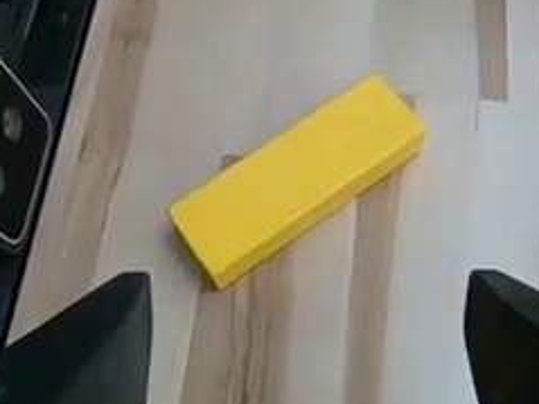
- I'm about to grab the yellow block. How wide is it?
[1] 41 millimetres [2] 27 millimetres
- 2
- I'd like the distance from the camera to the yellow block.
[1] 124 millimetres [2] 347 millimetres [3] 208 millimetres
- 3
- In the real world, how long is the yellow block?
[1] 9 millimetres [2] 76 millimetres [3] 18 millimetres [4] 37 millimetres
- 2
